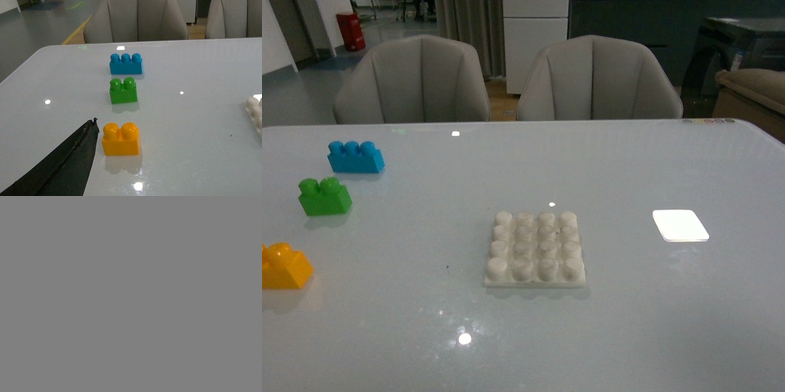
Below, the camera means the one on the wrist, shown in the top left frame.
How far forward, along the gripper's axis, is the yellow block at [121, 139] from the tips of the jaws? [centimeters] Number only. 18.2
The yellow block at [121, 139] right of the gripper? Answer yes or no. No
